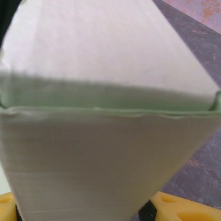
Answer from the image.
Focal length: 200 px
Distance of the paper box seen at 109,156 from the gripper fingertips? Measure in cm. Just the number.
5.2
